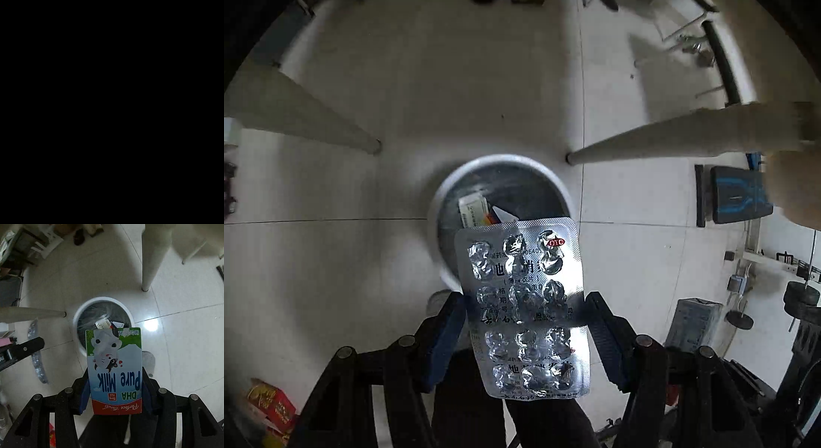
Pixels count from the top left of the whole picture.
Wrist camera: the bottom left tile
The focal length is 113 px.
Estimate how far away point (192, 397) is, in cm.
6.2
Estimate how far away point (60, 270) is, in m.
0.696
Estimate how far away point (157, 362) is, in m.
0.681
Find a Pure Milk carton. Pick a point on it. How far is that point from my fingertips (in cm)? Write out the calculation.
Where the fingertips would meet: at (115, 372), depth: about 12.9 cm
Pure Milk carton: at (114, 371), depth: about 9.5 cm
Ahead = object depth - fingertip depth = 9.5 - 12.9 = -3.4 cm
Right of the fingertips: about -0.1 cm
Down from the fingertips: about -1.1 cm
Total distance = sqrt(ahead^2 + right^2 + down^2) = sqrt((-3.4)^2 + (-0.1)^2 + (-1.1)^2) = 3.6 cm
